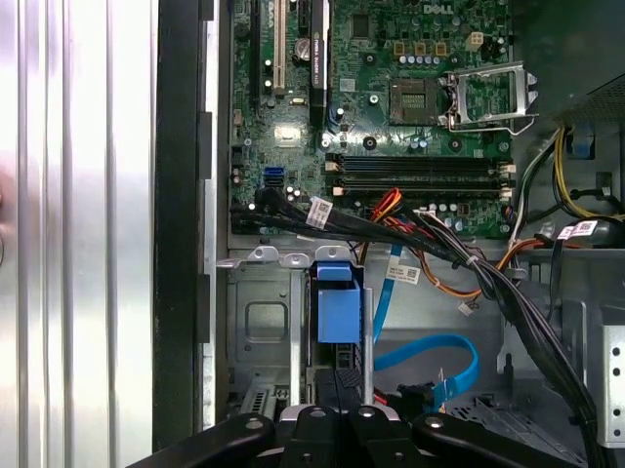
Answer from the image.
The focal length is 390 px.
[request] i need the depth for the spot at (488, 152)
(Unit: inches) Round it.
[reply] 13 in
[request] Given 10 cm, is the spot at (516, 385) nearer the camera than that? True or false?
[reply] false
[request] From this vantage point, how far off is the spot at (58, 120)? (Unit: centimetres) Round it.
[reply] 35 cm
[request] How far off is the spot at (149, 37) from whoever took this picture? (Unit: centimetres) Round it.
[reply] 35 cm
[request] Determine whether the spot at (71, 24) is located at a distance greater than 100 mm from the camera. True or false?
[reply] true
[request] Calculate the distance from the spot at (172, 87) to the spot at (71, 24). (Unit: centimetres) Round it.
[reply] 27 cm
